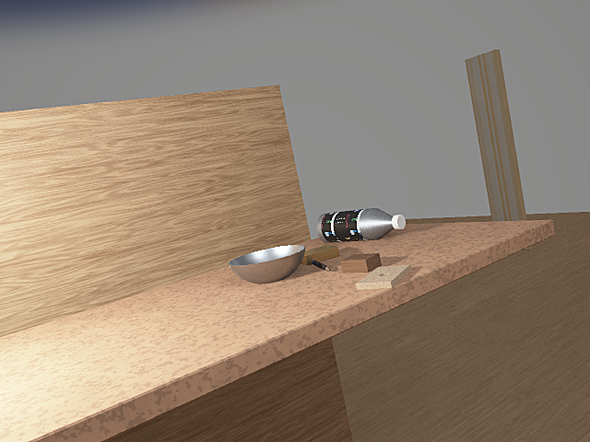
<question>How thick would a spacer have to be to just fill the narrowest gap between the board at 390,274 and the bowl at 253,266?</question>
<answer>14.6cm</answer>
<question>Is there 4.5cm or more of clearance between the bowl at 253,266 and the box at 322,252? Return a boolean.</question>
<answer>False</answer>
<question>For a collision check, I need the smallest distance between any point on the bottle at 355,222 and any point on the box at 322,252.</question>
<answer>8.4cm</answer>
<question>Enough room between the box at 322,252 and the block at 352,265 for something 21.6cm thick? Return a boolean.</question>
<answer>False</answer>
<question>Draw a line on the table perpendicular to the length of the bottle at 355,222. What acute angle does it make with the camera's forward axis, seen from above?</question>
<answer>45 degrees</answer>
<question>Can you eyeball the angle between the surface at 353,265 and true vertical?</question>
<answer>1 degree</answer>
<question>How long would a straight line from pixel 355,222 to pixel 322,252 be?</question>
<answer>14.2cm</answer>
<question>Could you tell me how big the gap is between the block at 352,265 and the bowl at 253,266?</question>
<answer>7.4cm</answer>
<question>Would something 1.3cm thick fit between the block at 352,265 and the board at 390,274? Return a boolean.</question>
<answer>True</answer>
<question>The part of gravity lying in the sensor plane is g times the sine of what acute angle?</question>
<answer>84 degrees</answer>
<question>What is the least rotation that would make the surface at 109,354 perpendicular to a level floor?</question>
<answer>90 degrees</answer>
